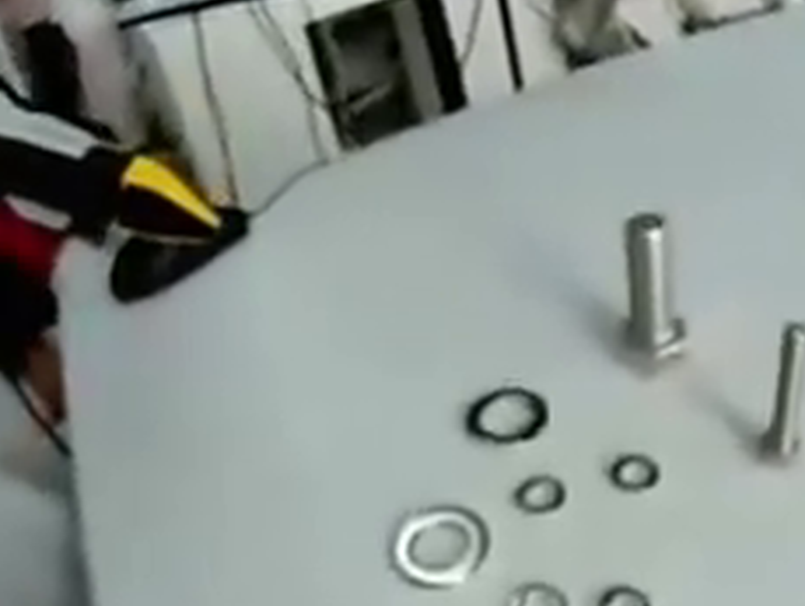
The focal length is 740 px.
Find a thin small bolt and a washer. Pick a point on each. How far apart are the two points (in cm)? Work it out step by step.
Thin small bolt: pixel (656, 338), depth ≈ 30.0 cm
Washer: pixel (463, 523), depth ≈ 27.4 cm
Gap across the image ≈ 11.0 cm
Depth gap = 30.0 - 27.4 = 2.6 cm
Straight-line distance = √(gap across the image² + depth gap²) = √(11.0² + 2.6²) = 11.3 cm
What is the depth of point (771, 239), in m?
0.36
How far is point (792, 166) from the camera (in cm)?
42.5
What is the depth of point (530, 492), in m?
0.28
